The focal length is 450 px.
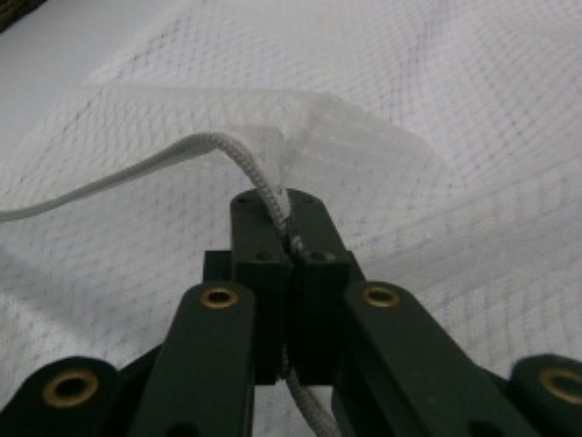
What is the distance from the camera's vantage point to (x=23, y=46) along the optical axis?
0.252 metres

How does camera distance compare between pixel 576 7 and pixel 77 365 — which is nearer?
pixel 77 365

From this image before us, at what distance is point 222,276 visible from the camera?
0.088 meters

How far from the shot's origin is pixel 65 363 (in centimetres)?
5.9

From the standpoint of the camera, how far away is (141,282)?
0.155 meters

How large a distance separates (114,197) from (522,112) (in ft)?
0.584

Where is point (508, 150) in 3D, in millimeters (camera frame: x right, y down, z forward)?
(88, -28, 192)

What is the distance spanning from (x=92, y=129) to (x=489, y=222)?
0.174 m

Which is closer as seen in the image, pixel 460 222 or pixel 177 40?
pixel 460 222

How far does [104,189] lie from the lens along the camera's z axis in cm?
17.8

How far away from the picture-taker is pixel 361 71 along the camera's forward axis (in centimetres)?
22.5

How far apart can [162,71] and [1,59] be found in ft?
0.340

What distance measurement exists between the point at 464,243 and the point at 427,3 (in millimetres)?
164

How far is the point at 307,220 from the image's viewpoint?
95 mm

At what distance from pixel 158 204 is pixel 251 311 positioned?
0.385 ft

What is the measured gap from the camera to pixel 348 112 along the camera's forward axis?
0.665 feet

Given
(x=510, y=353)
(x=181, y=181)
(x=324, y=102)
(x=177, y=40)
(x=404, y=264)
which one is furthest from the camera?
(x=177, y=40)

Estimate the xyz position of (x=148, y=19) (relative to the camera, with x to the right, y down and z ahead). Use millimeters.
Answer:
(-87, -121, 264)

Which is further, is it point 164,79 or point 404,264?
point 164,79

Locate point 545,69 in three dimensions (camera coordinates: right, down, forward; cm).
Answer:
(11.8, -7.0, 22.1)

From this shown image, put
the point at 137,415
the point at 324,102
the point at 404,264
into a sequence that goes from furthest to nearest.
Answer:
the point at 324,102 > the point at 404,264 > the point at 137,415

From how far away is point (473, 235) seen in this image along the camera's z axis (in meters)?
0.161

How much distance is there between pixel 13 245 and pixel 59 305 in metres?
0.037
